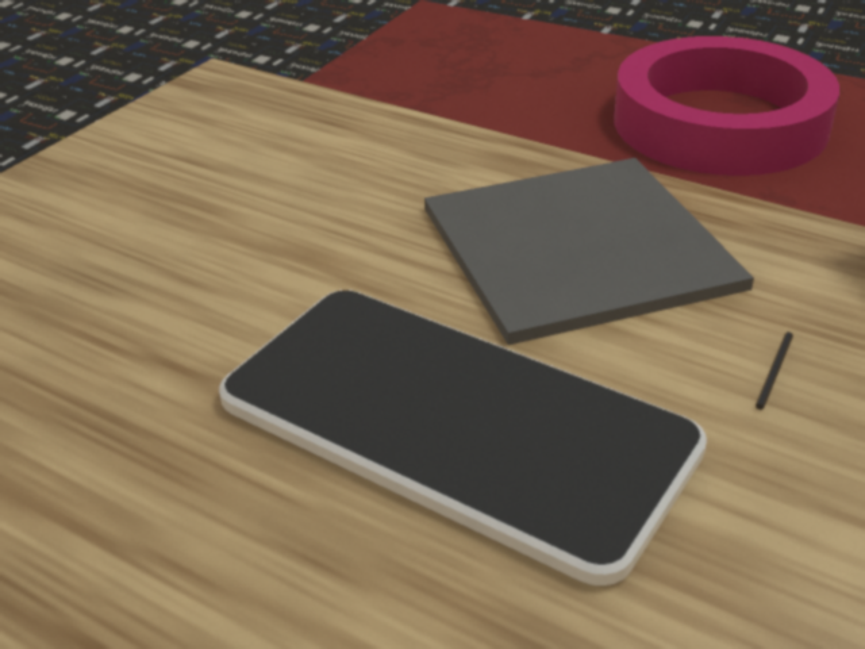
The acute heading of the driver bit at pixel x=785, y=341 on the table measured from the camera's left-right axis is 62°.
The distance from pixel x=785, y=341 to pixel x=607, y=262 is 76 millimeters.
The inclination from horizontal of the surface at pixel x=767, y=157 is 90°.
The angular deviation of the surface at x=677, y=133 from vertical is 0°.
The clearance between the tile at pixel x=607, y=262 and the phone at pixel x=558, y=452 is 9 millimeters.
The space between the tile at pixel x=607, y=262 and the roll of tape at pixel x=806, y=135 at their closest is 15 millimeters.
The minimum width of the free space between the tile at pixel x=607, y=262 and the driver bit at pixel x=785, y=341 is 30 millimeters.
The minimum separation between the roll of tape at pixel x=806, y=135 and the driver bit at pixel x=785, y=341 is 120 millimeters.
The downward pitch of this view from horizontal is 38°.
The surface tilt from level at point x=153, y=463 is 0°.
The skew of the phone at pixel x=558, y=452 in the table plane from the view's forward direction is 55°.
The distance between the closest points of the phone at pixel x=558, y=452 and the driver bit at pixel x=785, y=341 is 27 millimeters.
